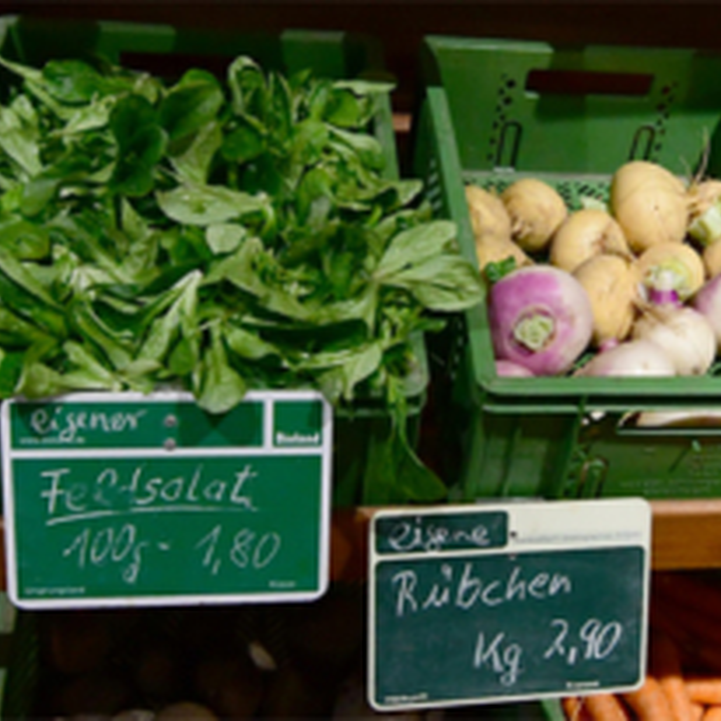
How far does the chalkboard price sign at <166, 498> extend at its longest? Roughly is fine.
about 0.2 meters
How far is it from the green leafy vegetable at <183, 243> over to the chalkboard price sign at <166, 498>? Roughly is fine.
about 0.2 meters
